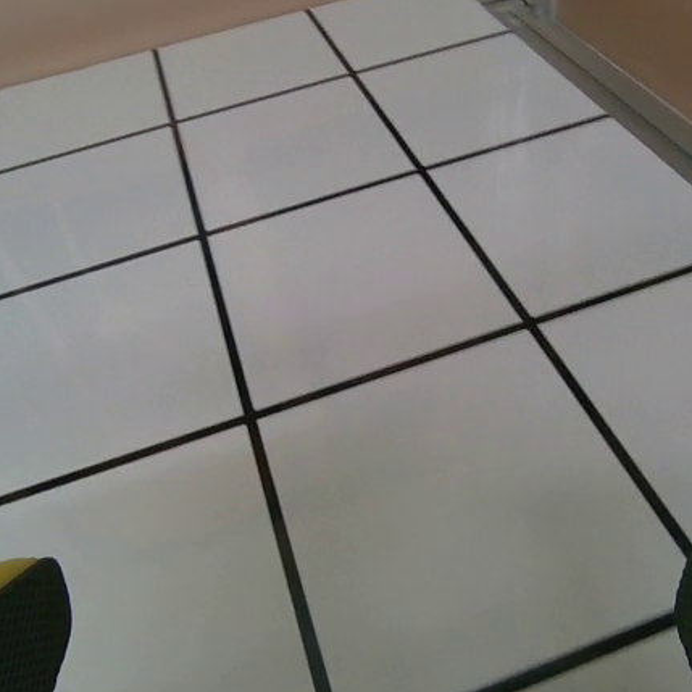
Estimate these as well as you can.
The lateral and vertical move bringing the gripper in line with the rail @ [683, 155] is 5.4 in right and 1.1 in up.
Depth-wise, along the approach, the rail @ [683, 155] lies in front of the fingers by 8.5 in.
